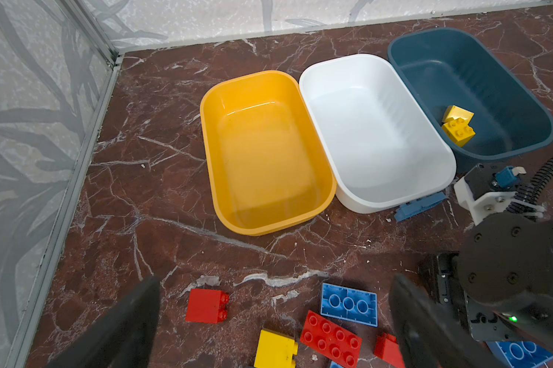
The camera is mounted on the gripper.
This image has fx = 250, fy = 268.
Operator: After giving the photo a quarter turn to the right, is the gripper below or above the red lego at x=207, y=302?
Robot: below
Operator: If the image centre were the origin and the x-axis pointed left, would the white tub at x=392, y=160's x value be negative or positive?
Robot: negative
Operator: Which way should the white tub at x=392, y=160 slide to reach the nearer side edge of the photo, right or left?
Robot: right
